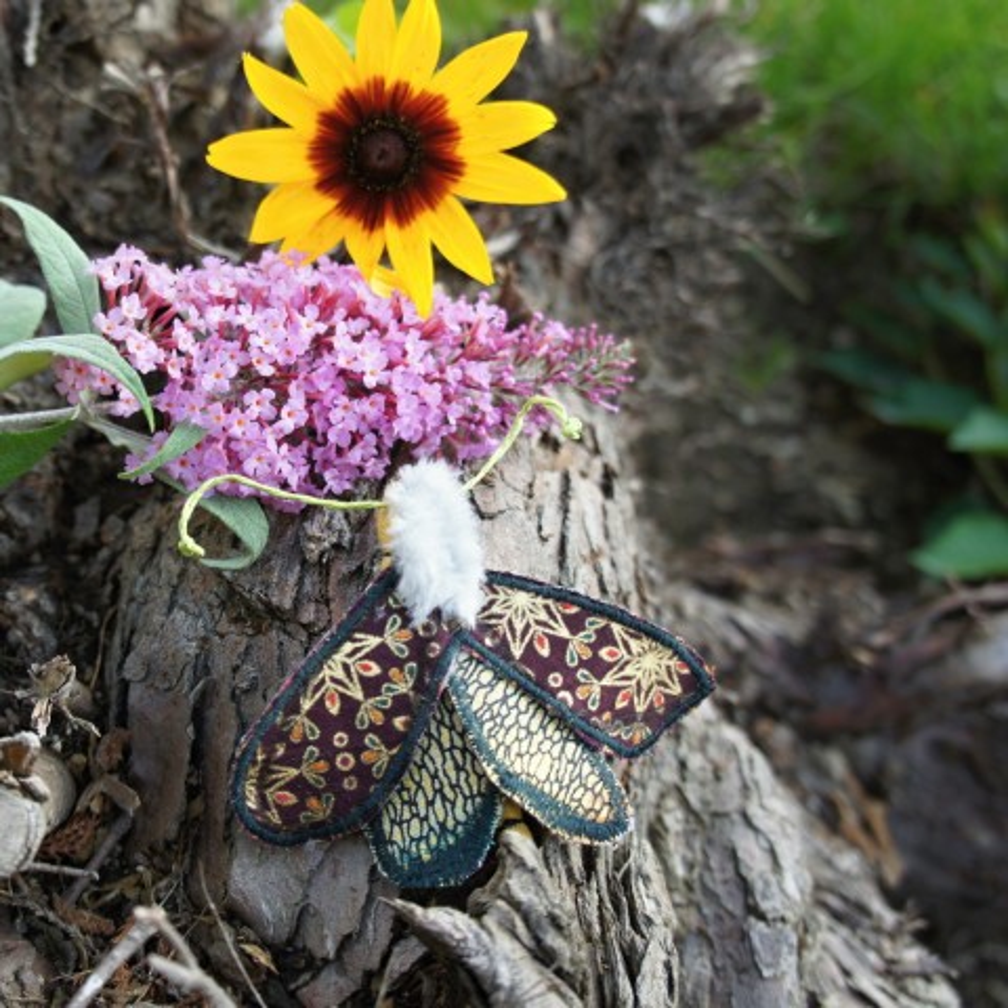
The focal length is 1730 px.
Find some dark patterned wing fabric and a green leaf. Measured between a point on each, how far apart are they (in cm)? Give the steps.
Dark patterned wing fabric: pixel (341, 725), depth: about 32.0 cm
Green leaf: pixel (217, 507), depth: about 33.4 cm
Difference across the image: about 4.8 cm
Depth difference = 33.4 - 32.0 = 1.4 cm
Straight-line distance = sqrt(difference across the image^2 + depth difference^2) = sqrt(4.8^2 + 1.4^2) = 5.0 cm
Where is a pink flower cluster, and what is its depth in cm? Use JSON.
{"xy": [326, 368], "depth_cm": 33.8}
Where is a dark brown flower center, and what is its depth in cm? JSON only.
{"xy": [387, 152], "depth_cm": 33.7}
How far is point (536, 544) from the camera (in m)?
0.363
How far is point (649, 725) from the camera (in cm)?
33.9
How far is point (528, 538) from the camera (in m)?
0.362
